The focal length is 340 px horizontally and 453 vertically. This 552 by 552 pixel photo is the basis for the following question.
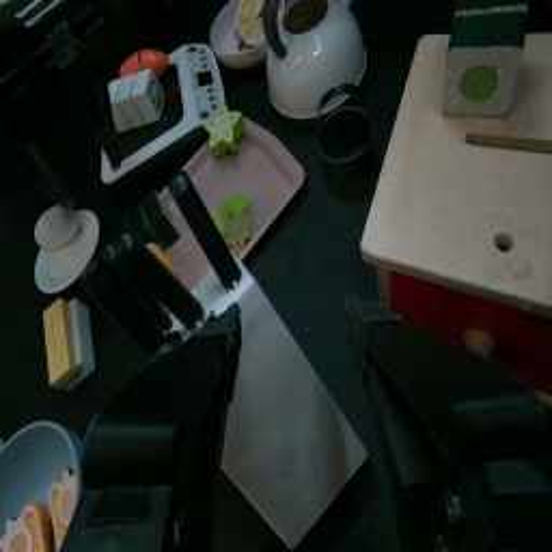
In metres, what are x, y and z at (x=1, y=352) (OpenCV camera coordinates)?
(-0.373, 0.079, 0.452)

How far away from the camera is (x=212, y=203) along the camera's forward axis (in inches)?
17.10

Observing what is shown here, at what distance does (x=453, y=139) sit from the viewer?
0.226m

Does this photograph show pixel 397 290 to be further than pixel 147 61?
No

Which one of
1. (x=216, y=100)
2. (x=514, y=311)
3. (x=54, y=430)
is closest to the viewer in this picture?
(x=514, y=311)

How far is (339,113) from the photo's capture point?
1.233ft

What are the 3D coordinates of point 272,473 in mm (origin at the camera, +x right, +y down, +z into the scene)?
(-3, 91, 207)

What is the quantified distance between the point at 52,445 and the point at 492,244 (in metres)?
0.405

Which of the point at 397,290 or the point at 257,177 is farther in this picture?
the point at 257,177

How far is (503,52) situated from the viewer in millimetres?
198

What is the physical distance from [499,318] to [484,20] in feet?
0.443

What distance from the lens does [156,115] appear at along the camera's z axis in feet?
1.658

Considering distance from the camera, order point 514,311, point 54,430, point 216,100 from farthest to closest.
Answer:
point 216,100
point 54,430
point 514,311

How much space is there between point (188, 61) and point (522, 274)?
0.510 meters

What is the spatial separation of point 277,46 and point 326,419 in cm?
31.8

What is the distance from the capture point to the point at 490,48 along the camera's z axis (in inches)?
7.82

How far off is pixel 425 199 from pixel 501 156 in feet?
0.168

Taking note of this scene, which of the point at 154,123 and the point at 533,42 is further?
the point at 154,123

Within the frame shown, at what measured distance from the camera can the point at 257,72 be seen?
1.699 feet

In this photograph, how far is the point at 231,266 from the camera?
0.555 feet

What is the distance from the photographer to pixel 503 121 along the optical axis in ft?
0.718

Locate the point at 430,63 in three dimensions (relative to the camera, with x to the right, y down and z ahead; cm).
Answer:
(11.8, -12.2, 26.0)

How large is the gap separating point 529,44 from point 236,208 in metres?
0.289
